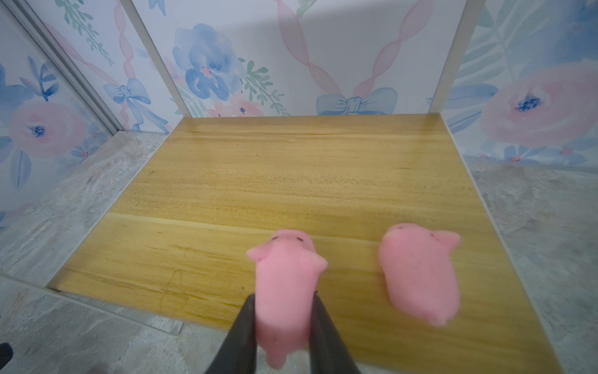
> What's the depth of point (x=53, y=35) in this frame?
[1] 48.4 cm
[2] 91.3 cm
1
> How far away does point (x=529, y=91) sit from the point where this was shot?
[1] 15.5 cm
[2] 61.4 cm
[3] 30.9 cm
3
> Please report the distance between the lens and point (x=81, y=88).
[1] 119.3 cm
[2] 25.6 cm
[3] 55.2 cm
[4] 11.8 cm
3
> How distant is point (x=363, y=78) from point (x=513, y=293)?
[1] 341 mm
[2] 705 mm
1
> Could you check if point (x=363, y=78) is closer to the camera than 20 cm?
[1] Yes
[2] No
2
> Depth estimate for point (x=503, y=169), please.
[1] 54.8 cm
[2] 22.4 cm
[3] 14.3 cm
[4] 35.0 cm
4
